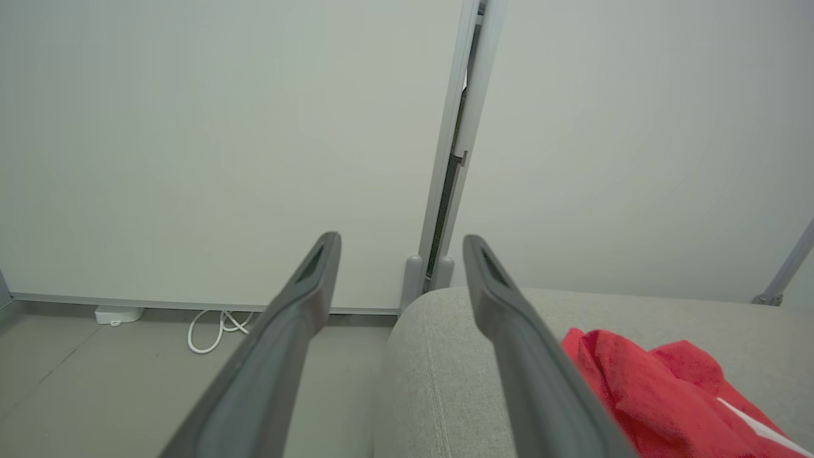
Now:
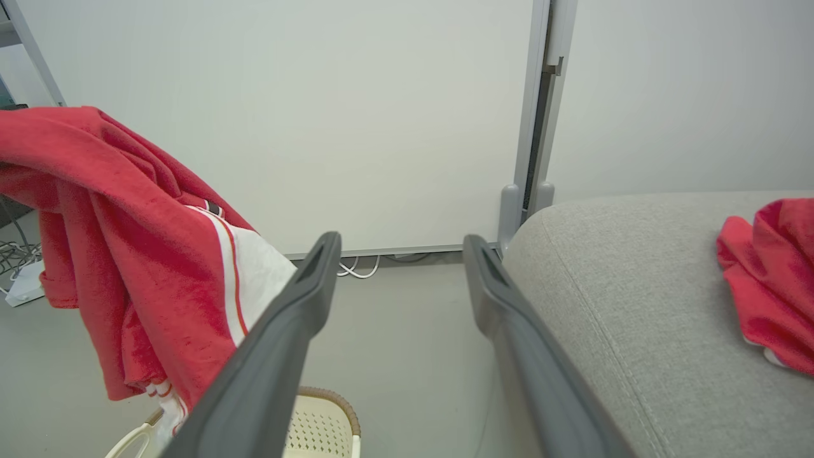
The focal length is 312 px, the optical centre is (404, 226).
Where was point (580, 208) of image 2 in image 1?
[457, 298]
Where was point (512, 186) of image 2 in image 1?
[417, 257]
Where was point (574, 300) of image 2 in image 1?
[428, 402]
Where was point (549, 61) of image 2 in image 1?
[456, 152]
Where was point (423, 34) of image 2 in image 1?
[343, 108]
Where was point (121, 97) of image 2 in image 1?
out of view
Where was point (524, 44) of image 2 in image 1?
[435, 134]
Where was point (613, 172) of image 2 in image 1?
[506, 255]
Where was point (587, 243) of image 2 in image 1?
[453, 340]
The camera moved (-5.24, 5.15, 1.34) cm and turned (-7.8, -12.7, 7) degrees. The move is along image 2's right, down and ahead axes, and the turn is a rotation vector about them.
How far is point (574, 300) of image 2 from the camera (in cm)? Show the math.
In image 1: (428, 402)
Lens distortion: small
Without the rotation = (428, 402) rotated by (7.8, 12.7, -7) degrees = (515, 348)
Disparity in x = 515 - 574 = -59 px
Pixels from centre = 515 - 404 = 111 px
Depth = (focal length * move right - pixels from centre * move ahead) / disparity = (312 * (-5.24) - 111 * 1.34) / (-59) = (-1634.88 - 148.74) / (-59) = -1783.62 / (-59) = 30.2 cm
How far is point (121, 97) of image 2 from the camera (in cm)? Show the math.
In image 1: out of view, so can't triangulate
Depth by eye ≈ 62.2 cm
